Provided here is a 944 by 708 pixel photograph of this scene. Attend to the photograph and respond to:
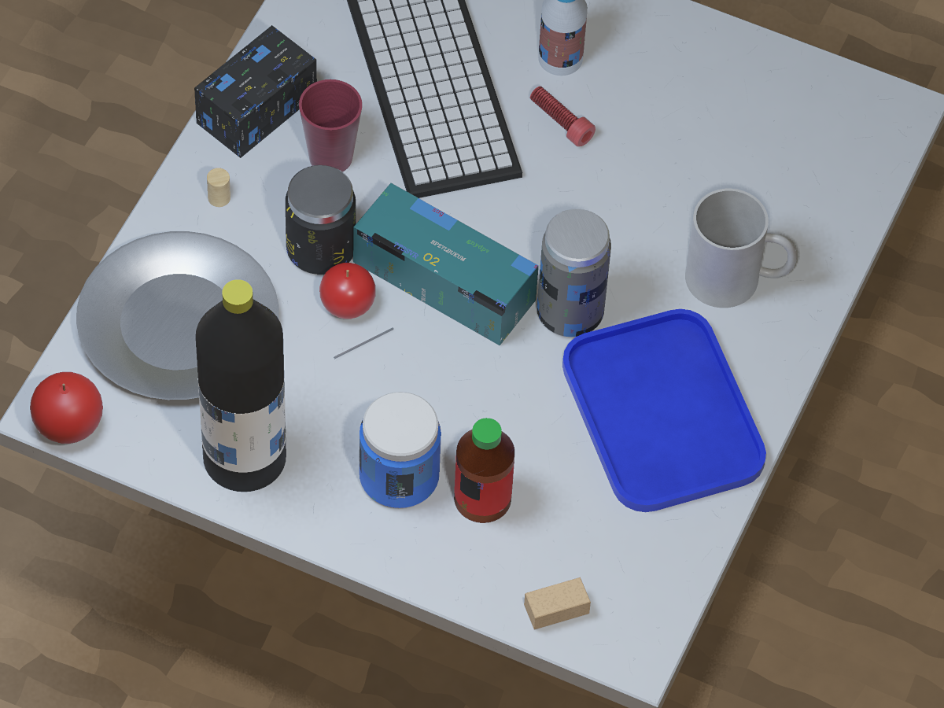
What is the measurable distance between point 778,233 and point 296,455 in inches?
23.76

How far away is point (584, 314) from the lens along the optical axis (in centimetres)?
387.1

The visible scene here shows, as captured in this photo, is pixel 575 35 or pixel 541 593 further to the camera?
pixel 575 35

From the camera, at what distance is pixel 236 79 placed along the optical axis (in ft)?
13.132

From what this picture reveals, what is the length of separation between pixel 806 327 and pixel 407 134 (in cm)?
49.8

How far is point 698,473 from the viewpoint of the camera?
12.530 feet

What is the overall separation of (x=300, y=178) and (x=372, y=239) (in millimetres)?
102

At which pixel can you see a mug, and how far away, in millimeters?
[731, 248], 3845 millimeters

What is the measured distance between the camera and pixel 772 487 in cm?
461.4

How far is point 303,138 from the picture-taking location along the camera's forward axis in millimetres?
4046

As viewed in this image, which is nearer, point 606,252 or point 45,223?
point 606,252

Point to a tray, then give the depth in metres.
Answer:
(663, 410), 3.860 metres

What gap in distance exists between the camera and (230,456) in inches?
147.08

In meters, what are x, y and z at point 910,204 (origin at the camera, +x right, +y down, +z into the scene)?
(0.590, -0.201, 4.861)

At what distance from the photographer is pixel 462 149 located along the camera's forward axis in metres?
4.022

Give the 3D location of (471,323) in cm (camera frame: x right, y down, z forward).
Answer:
(0.0, -3.3, 390.2)

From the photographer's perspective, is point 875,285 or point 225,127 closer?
point 225,127

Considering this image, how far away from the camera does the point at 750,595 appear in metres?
4.527

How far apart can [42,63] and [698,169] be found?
49.35 inches
